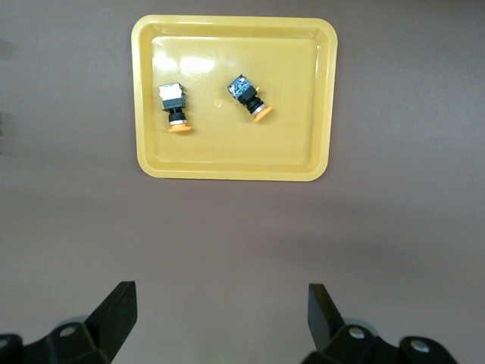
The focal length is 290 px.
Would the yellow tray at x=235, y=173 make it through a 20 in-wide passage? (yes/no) Yes.
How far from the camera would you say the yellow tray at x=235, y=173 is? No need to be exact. Maybe 53 cm.
